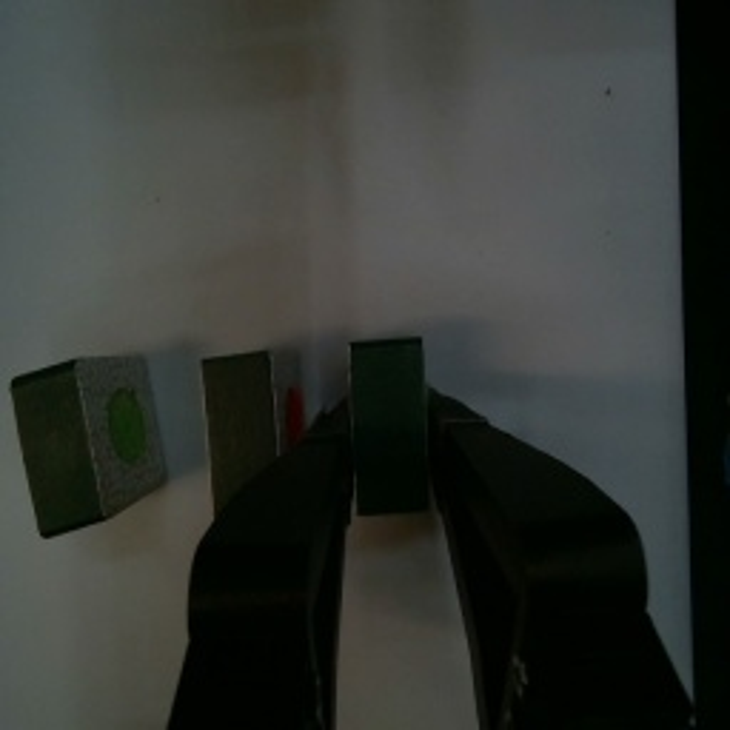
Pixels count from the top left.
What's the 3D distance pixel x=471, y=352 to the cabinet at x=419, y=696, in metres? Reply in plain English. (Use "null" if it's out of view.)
null
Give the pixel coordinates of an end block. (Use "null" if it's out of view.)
x=386, y=414
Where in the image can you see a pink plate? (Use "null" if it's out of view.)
null
